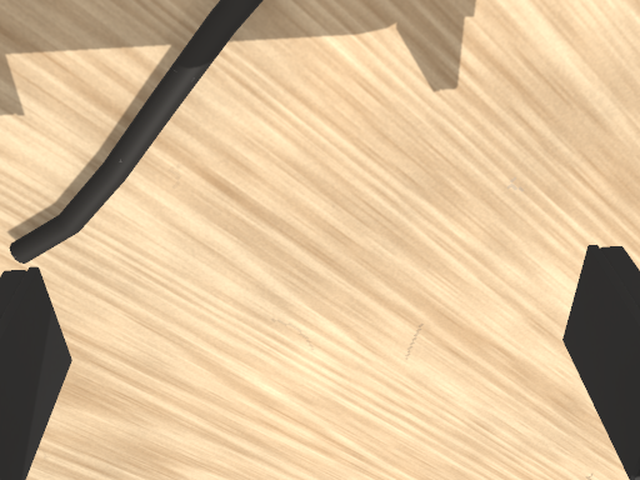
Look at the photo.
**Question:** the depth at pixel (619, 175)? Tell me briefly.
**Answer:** The z-distance from the camera to pixel (619, 175) is 0.142m.

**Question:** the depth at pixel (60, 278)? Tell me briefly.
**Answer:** The z-distance from the camera to pixel (60, 278) is 0.150m.

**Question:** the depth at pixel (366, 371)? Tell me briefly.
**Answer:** The z-distance from the camera to pixel (366, 371) is 0.174m.

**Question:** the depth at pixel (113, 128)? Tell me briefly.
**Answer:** The z-distance from the camera to pixel (113, 128) is 0.129m.

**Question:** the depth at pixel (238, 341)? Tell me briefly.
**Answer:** The z-distance from the camera to pixel (238, 341) is 0.165m.

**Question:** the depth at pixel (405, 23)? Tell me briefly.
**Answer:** The z-distance from the camera to pixel (405, 23) is 0.120m.

